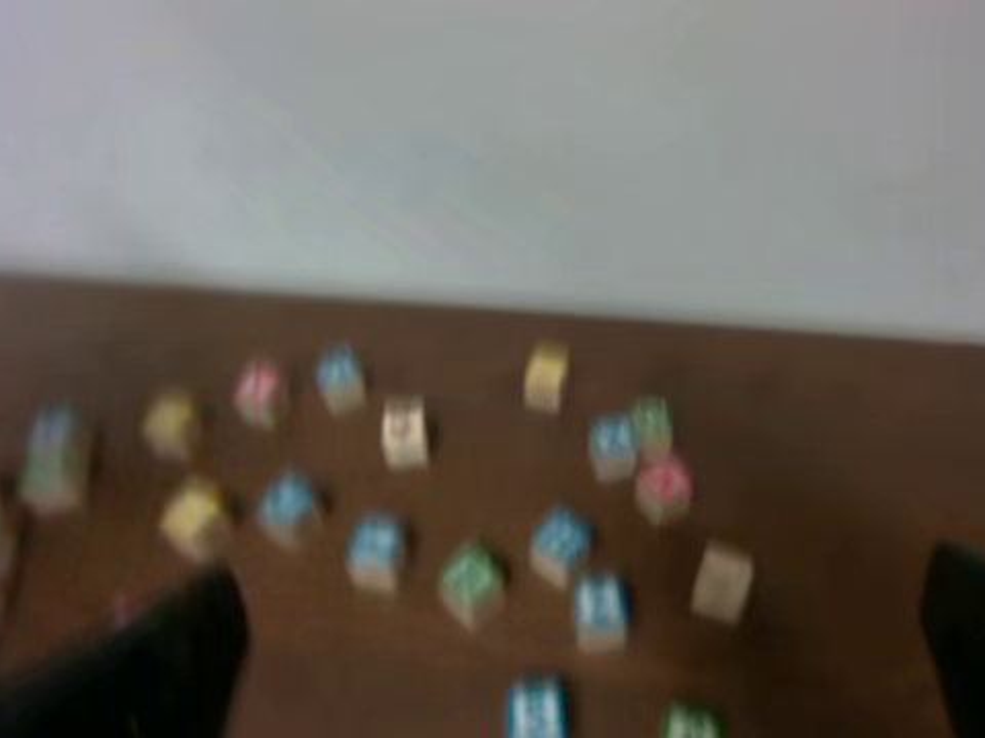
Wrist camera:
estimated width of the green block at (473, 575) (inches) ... 1.4
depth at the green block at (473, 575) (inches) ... 16.9
